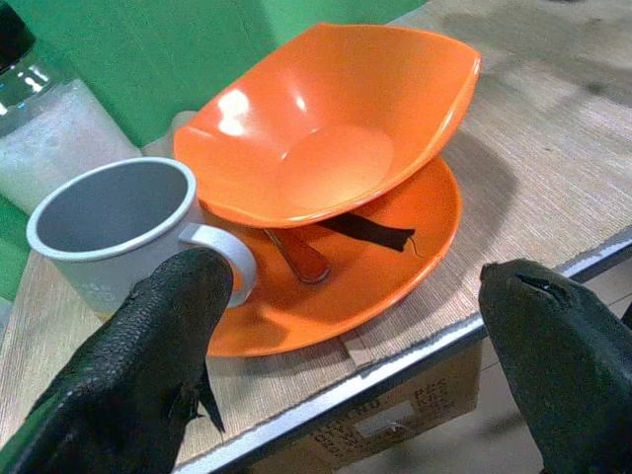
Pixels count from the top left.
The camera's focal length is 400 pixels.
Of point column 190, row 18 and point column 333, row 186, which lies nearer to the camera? point column 333, row 186
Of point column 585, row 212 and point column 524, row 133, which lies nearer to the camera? point column 585, row 212
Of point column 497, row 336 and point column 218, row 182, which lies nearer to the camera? point column 497, row 336
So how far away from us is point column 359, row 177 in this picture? 28.4 centimetres
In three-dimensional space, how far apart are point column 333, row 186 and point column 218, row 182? 8.1 centimetres
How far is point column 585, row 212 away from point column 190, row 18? 35.4 centimetres
